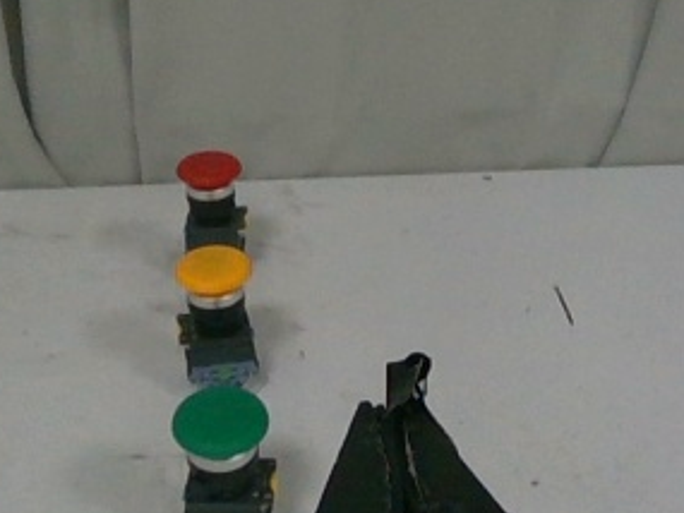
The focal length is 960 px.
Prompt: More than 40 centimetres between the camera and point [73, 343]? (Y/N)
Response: Y

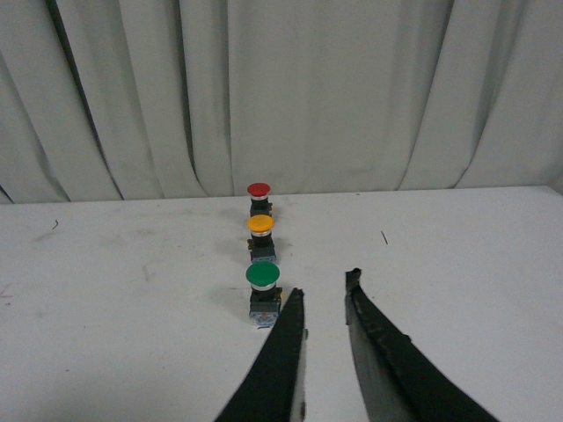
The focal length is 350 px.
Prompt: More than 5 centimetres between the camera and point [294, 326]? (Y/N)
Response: Y

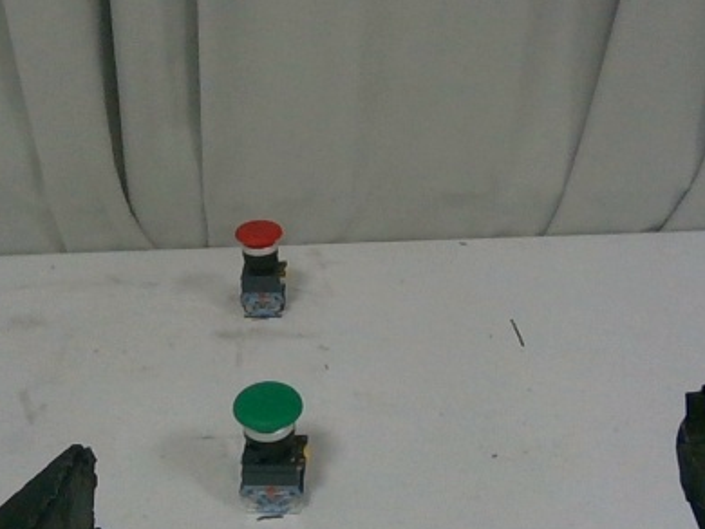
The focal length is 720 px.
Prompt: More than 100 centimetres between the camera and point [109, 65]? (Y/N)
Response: N

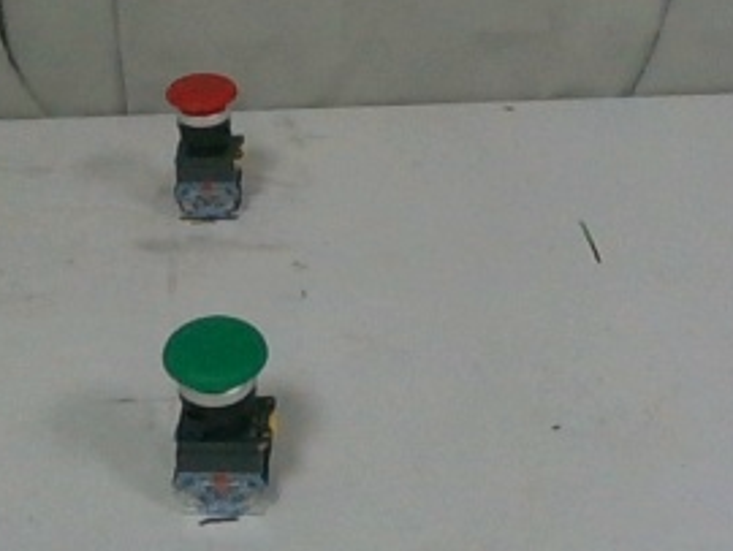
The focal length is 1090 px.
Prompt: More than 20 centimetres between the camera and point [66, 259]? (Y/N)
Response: Y

